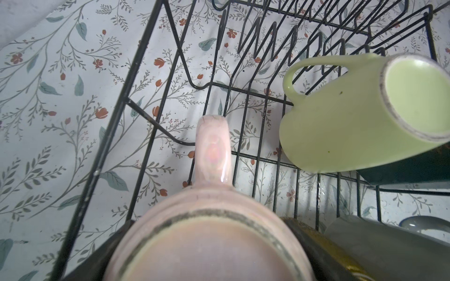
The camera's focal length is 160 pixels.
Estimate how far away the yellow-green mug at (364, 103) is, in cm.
11.5
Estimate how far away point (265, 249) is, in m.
0.059
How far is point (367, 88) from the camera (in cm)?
10.3
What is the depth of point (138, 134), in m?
0.211
